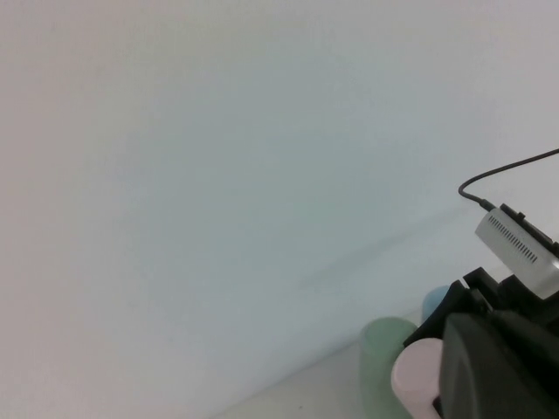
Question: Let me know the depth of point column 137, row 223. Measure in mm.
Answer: 490 millimeters.

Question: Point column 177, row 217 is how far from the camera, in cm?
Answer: 50.5 centimeters.

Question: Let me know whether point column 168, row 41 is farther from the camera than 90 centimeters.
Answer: No.

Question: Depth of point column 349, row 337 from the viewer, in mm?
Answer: 717 millimeters.

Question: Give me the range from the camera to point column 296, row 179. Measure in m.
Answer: 0.541 meters.

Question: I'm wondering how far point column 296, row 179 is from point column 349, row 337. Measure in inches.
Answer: 11.0 inches.

